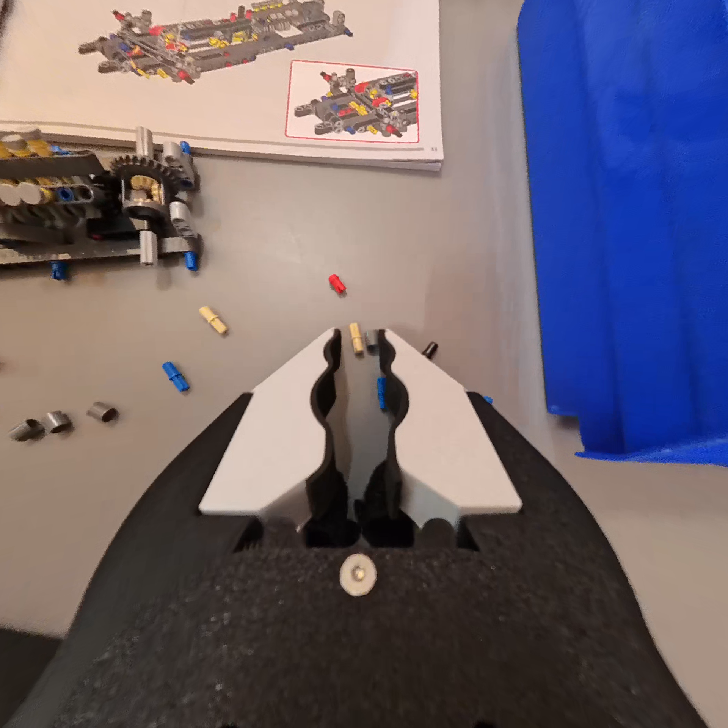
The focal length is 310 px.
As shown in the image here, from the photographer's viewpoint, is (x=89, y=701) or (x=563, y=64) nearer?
(x=89, y=701)

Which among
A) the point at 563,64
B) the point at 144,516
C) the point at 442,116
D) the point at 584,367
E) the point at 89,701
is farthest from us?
the point at 442,116

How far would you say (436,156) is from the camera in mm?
176

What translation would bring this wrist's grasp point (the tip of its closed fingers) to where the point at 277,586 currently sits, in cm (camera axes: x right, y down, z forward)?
(-1.3, 5.0, -10.4)

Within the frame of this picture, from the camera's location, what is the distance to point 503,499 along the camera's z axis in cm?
6.5

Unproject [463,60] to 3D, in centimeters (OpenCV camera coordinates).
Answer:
(6.5, -19.8, 19.9)

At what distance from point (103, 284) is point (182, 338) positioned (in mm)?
51

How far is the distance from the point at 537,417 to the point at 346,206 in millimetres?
155

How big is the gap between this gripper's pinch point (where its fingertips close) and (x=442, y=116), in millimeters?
152

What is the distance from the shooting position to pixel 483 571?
5.0 centimetres

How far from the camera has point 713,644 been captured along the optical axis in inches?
5.54

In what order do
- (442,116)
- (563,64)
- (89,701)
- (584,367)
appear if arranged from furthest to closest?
1. (442,116)
2. (563,64)
3. (584,367)
4. (89,701)

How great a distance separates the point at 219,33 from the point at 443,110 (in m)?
0.146

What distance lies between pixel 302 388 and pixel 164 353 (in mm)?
100

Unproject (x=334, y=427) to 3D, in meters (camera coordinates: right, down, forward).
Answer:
(-0.014, 0.032, 0.152)

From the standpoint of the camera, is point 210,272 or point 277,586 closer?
point 277,586

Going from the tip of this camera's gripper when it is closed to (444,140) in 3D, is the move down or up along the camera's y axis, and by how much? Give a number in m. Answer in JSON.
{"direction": "up", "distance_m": 0.121}

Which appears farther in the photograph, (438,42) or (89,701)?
(438,42)

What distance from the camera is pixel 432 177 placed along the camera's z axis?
182mm

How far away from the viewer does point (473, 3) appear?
0.209m

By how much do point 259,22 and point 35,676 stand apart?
34.5 cm

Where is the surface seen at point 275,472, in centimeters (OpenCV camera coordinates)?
(-2.1, 2.5, 7.1)

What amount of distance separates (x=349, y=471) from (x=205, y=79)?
0.789 feet

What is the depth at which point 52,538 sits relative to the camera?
0.444ft

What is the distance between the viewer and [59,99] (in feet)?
0.564

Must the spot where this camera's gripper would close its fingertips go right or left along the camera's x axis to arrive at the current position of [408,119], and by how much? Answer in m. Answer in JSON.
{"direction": "right", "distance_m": 0.028}

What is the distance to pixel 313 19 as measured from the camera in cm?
19.5
